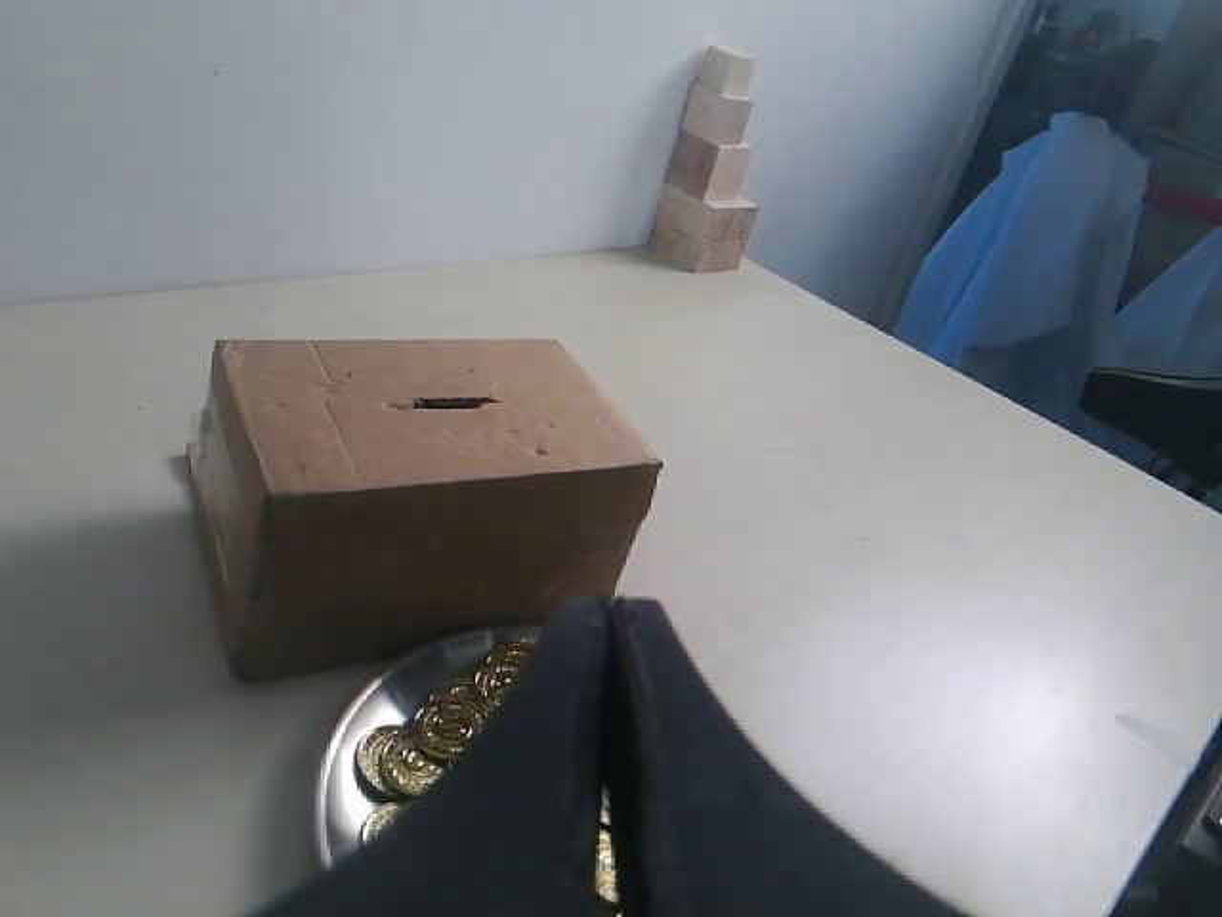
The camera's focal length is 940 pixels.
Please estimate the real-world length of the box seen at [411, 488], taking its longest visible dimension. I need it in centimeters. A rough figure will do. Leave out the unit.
22
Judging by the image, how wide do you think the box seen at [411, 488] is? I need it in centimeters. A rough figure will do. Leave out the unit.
16
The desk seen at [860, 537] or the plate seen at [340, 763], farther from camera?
desk
